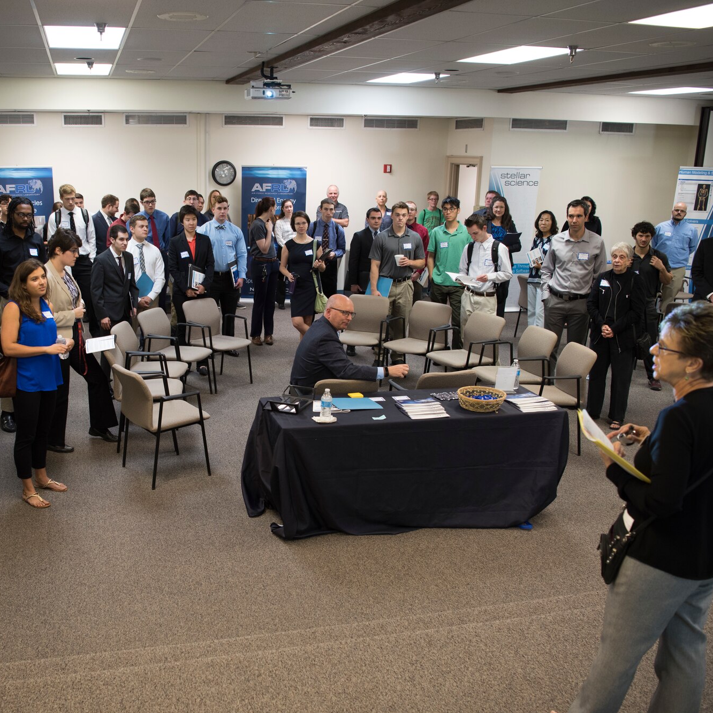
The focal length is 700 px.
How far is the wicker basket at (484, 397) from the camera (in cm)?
412.9
